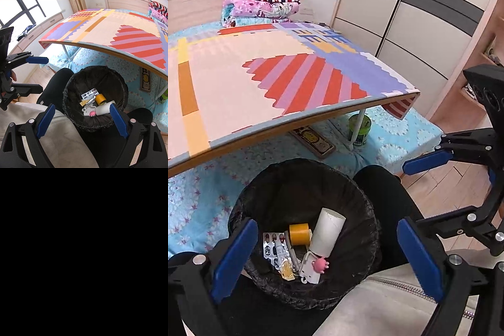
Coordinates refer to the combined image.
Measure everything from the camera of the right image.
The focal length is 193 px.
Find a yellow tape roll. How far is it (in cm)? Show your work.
Position in the image: (300, 233)
Edges: (289, 236), (312, 234)
Size in pixels = sqrt((312 - 289)^2 + (236 - 234)^2) = 23 px
True size: about 4.7 cm
Depth = focal length * true size / size in pixels = 193 * 4.7 / 23 = 39.4 cm
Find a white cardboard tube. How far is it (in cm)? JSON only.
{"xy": [327, 231], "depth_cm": 38.4}
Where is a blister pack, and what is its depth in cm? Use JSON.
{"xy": [273, 244], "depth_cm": 38.5}
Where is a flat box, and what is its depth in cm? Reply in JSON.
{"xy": [315, 142], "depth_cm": 58.9}
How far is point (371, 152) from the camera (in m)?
0.645
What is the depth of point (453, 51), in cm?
116.0
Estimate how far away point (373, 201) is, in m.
0.413
